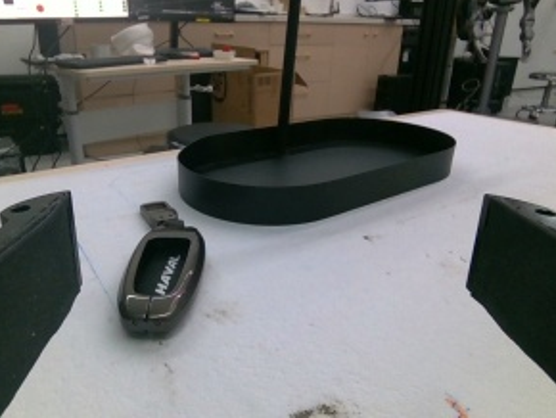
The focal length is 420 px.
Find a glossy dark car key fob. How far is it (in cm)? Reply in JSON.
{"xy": [165, 267], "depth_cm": 22.1}
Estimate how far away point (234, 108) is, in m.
2.40
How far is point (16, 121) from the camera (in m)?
2.48
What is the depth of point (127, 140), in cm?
215.8
